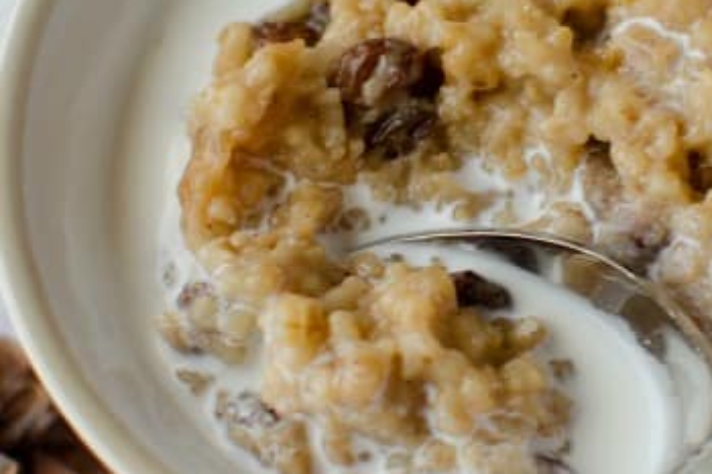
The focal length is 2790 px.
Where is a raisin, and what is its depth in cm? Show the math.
Position in the image: (385, 72)
Opposite edges: (332, 76), (440, 68)
Span in pixels = sqrt((440 - 332)^2 + (76 - 68)^2) = 108 px
True span: about 1.5 cm
Depth = focal length * true span / span in pixels = 2790 * 1.5 / 108 = 38.8 cm
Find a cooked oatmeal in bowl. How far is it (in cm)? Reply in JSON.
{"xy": [509, 137], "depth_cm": 38.4}
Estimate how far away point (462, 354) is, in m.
0.36
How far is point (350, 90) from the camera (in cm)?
38.2
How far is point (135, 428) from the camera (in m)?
0.37
